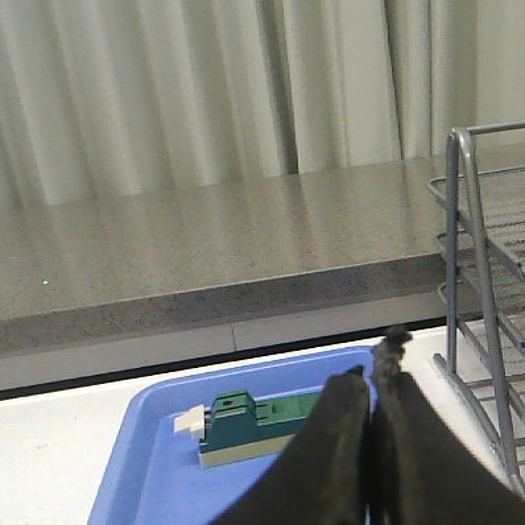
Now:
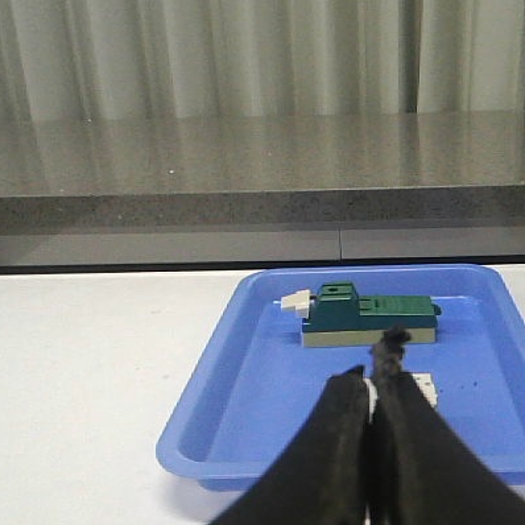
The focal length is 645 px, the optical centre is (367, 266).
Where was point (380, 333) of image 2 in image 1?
[282, 438]
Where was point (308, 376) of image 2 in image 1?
[210, 503]
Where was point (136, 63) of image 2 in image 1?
out of view
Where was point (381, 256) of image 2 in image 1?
[277, 342]
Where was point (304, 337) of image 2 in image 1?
[202, 457]
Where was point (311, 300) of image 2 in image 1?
[206, 415]
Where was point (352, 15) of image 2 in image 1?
[222, 85]
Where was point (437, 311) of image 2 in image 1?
hidden
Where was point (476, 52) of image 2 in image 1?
[348, 110]
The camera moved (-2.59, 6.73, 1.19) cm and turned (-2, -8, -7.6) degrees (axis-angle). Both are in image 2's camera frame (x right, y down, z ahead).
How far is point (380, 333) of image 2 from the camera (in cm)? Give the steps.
Same point in image 1: (282, 438)
Lens distortion: small
Without the rotation = (282, 438) rotated by (2, 8, 7.6) degrees = (353, 406)
Shift in y = 406 - 333 = 73 px
Pixels from centre = 406 - 266 = 140 px
Depth = (focal length · move down - pixels from centre · move ahead) / shift = (645 · 6.73 - 140 · 1.19) / 73 = (4340.85 - 166.6) / 73 = 4174.25 / 73 = 57.2 cm
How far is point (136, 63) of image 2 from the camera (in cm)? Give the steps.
Same point in image 1: out of view, so can't triangulate
Depth ≈ 127.2 cm
